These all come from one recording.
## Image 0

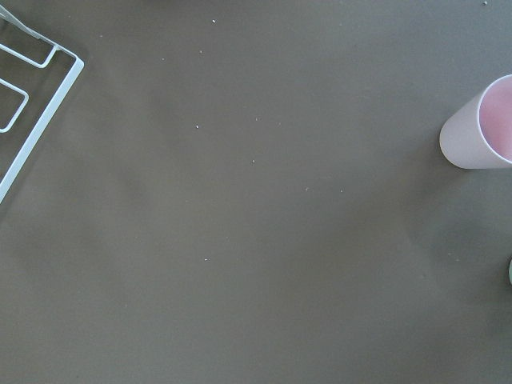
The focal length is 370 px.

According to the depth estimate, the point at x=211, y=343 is 36.2 cm from the camera.
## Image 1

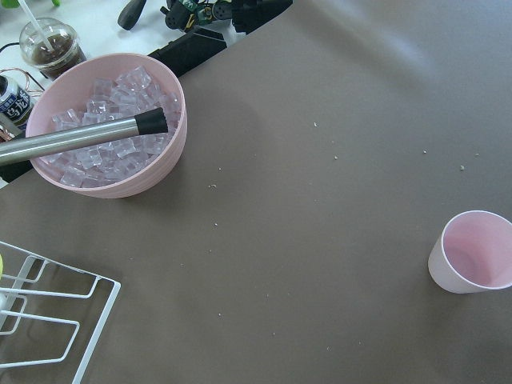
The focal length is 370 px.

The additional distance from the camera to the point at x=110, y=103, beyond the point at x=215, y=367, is 9.2 cm.
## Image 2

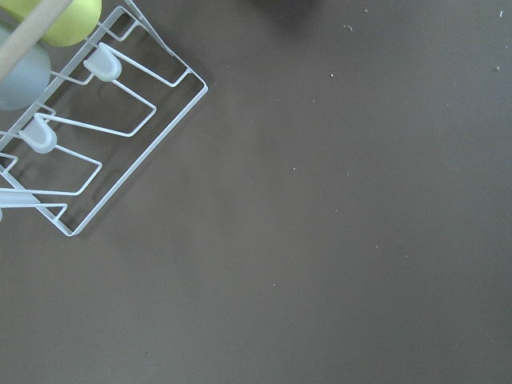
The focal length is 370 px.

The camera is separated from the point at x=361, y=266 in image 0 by 37.0 cm.
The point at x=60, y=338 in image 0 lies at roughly 35.9 cm from the camera.
